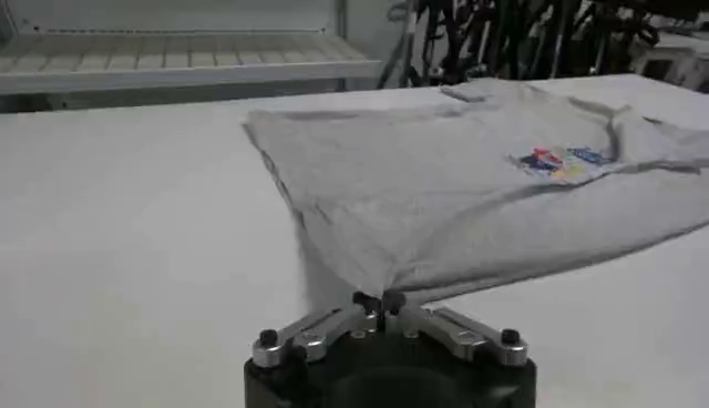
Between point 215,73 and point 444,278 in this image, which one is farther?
point 215,73

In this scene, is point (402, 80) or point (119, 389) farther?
point (402, 80)

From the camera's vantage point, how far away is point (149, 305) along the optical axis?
0.744 ft

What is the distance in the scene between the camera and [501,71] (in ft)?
4.75

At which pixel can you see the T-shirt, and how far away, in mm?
(465, 199), 343 mm

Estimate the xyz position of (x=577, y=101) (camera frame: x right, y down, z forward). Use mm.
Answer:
(374, -180, 611)

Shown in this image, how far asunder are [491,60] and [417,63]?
0.27m

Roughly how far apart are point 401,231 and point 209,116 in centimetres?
31.9

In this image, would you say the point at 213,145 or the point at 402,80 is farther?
the point at 402,80

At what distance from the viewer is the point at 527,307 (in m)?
0.24

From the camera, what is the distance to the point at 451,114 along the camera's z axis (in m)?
0.53

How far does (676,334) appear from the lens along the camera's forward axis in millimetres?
236

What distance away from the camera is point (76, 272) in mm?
244

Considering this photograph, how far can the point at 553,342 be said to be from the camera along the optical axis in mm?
223

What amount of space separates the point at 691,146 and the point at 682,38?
1.56 metres

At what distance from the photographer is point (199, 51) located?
38.03 inches

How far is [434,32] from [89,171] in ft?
3.46

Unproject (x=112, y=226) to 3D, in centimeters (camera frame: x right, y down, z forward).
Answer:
(-19.1, 1.4, 28.5)
